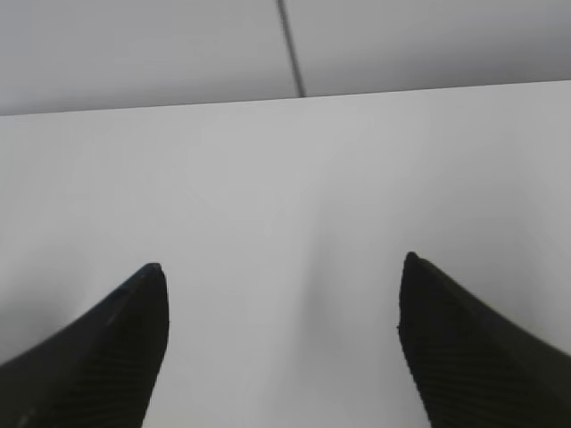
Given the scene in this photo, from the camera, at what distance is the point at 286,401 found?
0.213m

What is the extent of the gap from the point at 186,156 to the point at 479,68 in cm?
23.5

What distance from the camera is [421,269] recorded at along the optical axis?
0.357ft

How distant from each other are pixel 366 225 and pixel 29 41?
0.310 metres

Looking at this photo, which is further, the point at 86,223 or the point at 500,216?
the point at 86,223

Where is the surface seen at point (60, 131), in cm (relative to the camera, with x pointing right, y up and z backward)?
(-18.8, 5.5, -36.6)

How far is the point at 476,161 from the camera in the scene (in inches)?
10.54

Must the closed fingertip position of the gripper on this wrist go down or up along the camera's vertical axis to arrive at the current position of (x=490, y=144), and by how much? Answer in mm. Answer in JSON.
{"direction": "up", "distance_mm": 58}

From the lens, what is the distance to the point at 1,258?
0.978ft

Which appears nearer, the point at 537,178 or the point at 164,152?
the point at 537,178

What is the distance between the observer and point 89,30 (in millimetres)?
340

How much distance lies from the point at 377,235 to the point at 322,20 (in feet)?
0.548

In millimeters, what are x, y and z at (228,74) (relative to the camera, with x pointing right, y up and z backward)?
(-49, 104, -368)

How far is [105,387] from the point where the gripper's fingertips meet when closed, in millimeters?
52

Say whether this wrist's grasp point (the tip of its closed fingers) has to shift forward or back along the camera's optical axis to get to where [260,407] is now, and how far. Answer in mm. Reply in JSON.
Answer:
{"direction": "forward", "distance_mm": 93}

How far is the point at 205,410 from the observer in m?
0.218

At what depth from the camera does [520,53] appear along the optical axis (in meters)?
0.329

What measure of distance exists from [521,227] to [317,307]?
118 mm

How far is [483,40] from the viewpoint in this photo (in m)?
0.322

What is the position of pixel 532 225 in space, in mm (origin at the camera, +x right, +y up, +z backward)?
(132, -15, -238)

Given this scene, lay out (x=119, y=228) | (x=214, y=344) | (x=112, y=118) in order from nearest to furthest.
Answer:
1. (x=214, y=344)
2. (x=119, y=228)
3. (x=112, y=118)

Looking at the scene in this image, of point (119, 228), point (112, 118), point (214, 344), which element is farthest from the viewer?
point (112, 118)

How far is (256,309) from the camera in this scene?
0.243 metres

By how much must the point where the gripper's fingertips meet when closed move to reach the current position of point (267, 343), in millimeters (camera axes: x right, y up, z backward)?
(-10, -51, -110)

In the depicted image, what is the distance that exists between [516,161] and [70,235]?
28.8cm

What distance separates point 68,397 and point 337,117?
27.5cm

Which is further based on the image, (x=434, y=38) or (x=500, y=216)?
(x=434, y=38)
